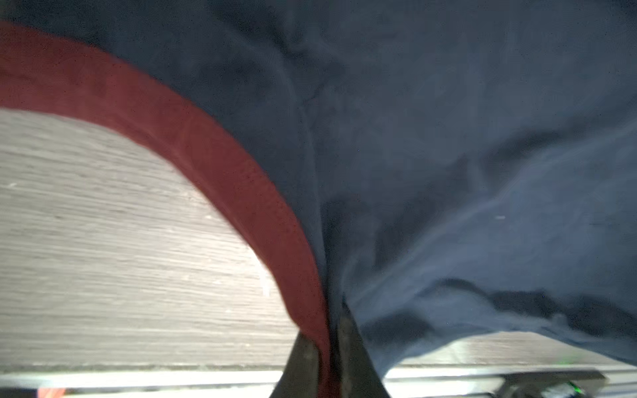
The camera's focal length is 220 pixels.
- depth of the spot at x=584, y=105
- 5.0 in
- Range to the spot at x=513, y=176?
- 5.1 in
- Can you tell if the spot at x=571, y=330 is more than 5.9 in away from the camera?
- yep
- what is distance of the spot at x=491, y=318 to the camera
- 7.4 in
